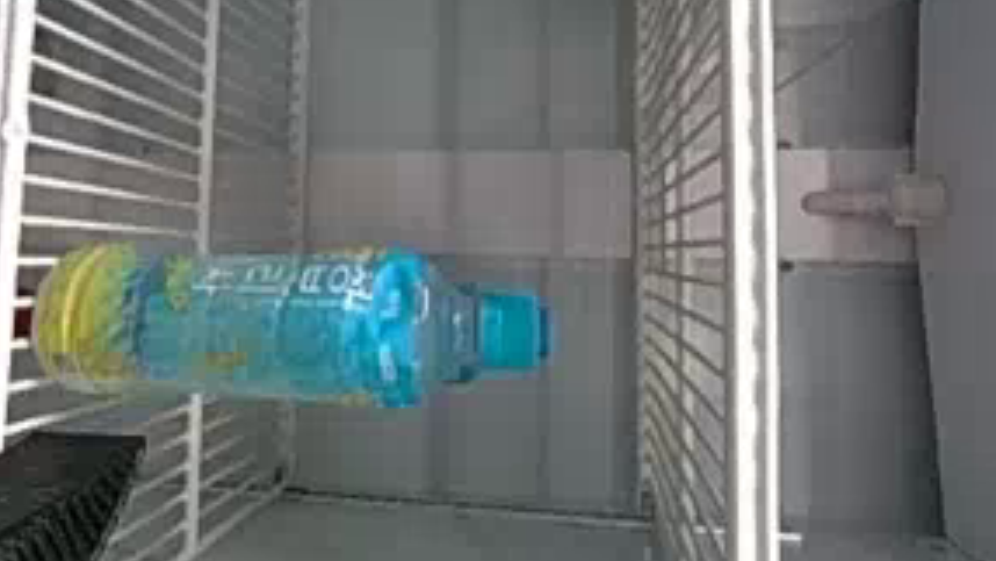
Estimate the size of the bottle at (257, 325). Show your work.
Actual size ≈ 20.8 cm
Edges: (36, 322), (548, 330)
Size in the image = √((548 − 36)² + (330 − 322)²) = 512 px
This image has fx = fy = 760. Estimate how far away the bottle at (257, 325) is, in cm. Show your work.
Depth = focal length × actual size ÷ size in the image = 760 × 20.8 ÷ 512 = 30.9 cm
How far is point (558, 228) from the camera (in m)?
0.588
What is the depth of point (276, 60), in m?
0.622
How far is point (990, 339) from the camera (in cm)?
44.8
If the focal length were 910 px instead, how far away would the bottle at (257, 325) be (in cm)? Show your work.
Depth = focal length × actual size ÷ size in the image = 910 × 20.8 ÷ 512 = 37.0 cm
